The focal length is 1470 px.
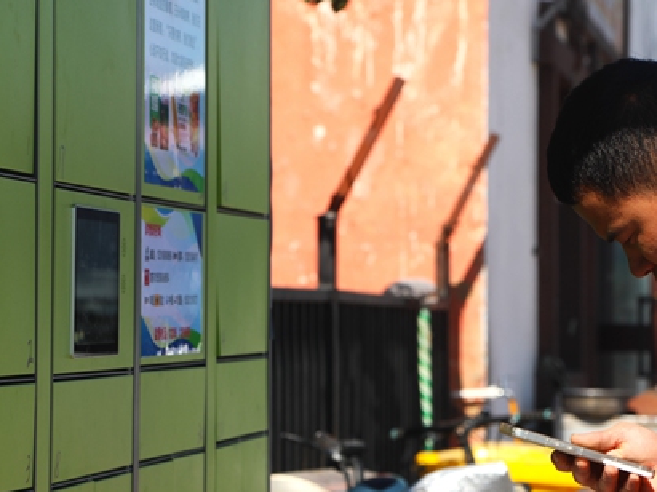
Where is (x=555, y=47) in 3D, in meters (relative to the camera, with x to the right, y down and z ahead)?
(2.14, -1.88, 13.84)

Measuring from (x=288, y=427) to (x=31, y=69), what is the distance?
542cm

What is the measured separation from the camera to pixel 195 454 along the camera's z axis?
12.2ft

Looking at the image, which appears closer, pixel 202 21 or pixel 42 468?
pixel 42 468

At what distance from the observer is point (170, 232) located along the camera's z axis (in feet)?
11.7

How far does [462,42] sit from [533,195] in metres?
2.63

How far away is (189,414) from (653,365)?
14201 millimetres

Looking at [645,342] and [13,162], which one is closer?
[13,162]

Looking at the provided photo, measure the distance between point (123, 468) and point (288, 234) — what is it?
325 inches

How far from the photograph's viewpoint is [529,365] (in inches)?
531

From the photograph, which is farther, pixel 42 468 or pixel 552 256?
pixel 552 256

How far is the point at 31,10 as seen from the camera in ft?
9.62

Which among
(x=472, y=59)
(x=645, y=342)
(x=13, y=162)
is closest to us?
(x=13, y=162)

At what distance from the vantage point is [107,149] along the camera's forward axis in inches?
128

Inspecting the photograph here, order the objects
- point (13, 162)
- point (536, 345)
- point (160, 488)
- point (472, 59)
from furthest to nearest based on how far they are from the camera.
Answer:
point (536, 345), point (472, 59), point (160, 488), point (13, 162)

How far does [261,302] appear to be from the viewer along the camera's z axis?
4.15 meters

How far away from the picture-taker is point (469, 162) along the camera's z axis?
1140 cm

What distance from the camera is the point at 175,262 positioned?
11.8ft

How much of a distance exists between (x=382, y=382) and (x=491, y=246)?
225 centimetres

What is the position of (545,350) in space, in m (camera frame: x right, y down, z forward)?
(2.10, 1.01, 14.14)

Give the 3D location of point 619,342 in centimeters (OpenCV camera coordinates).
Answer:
(324, 108, 1623)

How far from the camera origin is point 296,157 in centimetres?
1168

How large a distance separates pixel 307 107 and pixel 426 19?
1157mm
